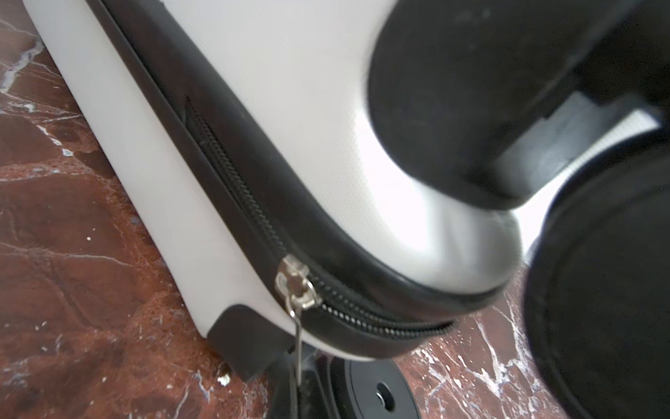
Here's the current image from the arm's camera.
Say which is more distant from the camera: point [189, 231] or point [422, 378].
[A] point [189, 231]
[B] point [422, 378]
B
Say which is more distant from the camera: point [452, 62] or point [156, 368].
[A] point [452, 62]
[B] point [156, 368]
B
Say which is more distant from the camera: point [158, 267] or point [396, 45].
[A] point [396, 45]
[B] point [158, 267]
B
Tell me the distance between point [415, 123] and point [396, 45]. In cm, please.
1.5 centimeters
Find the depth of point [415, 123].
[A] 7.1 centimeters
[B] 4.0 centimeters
A
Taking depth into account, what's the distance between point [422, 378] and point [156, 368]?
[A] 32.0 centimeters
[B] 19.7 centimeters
B
